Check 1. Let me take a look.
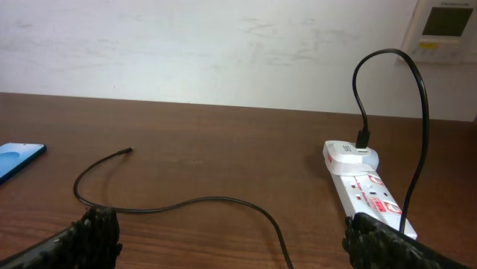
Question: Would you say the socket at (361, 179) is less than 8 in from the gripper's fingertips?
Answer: No

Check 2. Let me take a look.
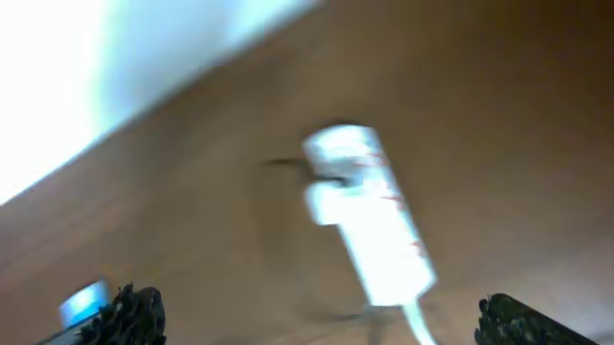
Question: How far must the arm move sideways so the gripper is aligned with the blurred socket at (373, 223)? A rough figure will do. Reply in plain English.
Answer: The lateral shift required before the jaws line up with the blurred socket at (373, 223) is 2 in to the right.

